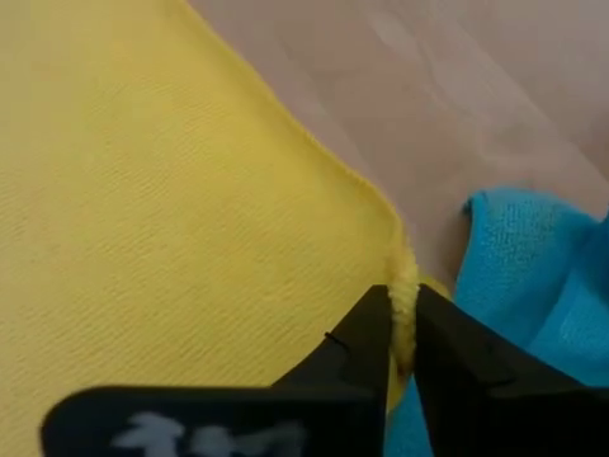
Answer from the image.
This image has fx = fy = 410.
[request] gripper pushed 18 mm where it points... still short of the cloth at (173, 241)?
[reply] yes
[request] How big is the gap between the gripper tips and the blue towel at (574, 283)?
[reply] Around 7.8 cm, I'd say.
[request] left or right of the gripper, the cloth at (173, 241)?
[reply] Left, judging by the image.
